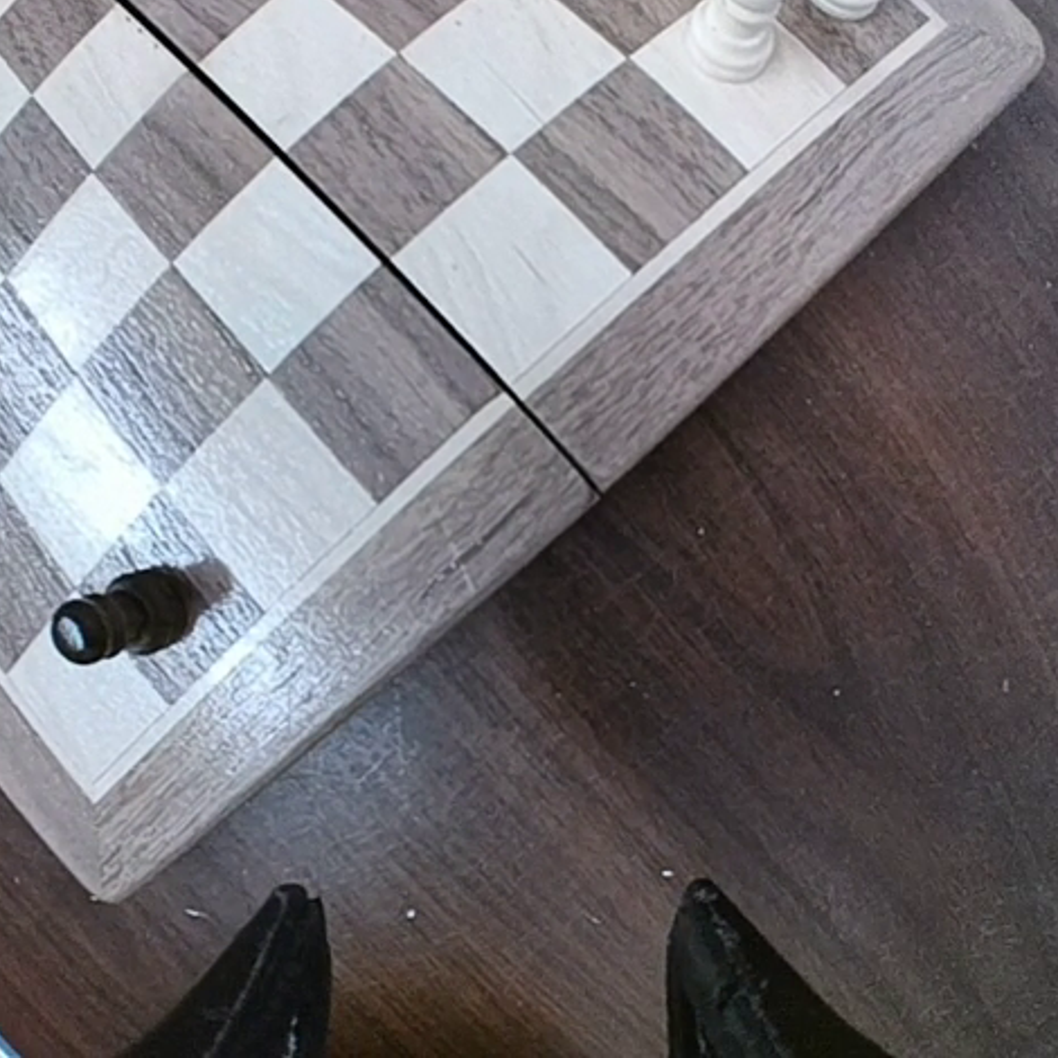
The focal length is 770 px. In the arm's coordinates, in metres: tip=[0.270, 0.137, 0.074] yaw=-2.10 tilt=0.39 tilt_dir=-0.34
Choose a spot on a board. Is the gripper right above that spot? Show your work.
Board: at (282, 316)
Where the gripper would land: (518, 759)
Error right in the image ≈ -0.039 m
Error up in the image ≈ 0.089 m
Image right, in the arm's axes = (cos(yaw), sin(yaw)) = (cos(-2.10), sin(-2.10)) = (-0.505, -0.863)
Image up, in the arm's axes = (-sin(yaw), cos(yaw)) = (0.863, -0.505)
Move = error right × image right + error up × image up = -0.039 × (-0.505, -0.863) + 0.089 × (0.863, -0.505) = (0.097, -0.011) m
Target = tip + move = (0.270, 0.137) + (0.097, -0.011) = (0.367, 0.126) m
Length of the move = √(0.097² + (-0.011)²) = 0.098 m
Lined up (within 0.02 m)? 0.098 ≥ 0.02, so no
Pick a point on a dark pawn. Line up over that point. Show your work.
Dark pawn: at (142, 613)
Where the gripper would land: (518, 759)
Error right in the image ≈ -0.063 m
Error up in the image ≈ 0.037 m
Image right, in the arm's axes = (cos(yaw), sin(yaw)) = (cos(-2.10), sin(-2.10)) = (-0.505, -0.863)
Image up, in the arm's axes = (-sin(yaw), cos(yaw)) = (0.863, -0.505)
Move = error right × image right + error up × image up = -0.063 × (-0.505, -0.863) + 0.037 × (0.863, -0.505) = (0.064, 0.036) m
Target = tip + move = (0.270, 0.137) + (0.064, 0.036) = (0.334, 0.173) m
Length of the move = √(0.064² + 0.036²) = 0.073 m
Already lined up (within 0.02 m)? 0.073 ≥ 0.02, so no
